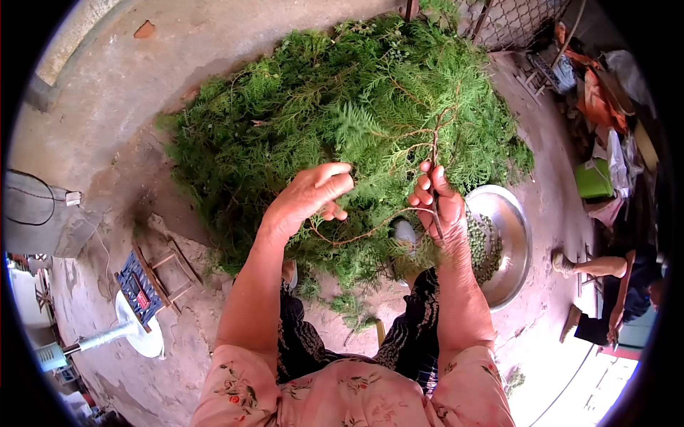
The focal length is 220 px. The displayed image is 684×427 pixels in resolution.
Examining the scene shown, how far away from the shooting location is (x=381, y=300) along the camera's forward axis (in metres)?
0.738

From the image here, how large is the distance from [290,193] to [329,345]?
2.259 ft

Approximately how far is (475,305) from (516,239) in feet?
2.307

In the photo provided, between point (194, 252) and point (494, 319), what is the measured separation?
1.340 m

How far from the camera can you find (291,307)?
15.11 inches

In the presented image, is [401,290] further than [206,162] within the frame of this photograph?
Yes

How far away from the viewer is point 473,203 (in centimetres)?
77.6

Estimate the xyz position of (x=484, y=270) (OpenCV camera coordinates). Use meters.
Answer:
(0.617, 0.245, 0.748)

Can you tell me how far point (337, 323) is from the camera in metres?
0.721

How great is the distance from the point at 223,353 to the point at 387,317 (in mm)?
646

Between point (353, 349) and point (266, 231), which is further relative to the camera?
point (353, 349)

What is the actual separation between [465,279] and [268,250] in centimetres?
28.3

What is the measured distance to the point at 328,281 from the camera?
745 millimetres

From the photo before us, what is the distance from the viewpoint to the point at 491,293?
67.7 cm

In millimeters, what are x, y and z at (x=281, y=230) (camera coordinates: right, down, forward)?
(-70, 23, 270)

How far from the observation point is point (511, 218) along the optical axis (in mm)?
705

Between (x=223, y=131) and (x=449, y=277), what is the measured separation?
66.4 cm

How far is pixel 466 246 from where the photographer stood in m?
0.288

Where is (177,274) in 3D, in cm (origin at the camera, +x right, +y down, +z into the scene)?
(-69.1, 26.6, 73.0)

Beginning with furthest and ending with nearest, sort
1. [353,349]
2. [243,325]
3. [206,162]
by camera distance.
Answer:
[353,349] → [206,162] → [243,325]

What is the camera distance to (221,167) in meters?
0.598

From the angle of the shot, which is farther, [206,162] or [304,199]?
[206,162]

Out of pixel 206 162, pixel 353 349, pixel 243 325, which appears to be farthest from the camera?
pixel 353 349
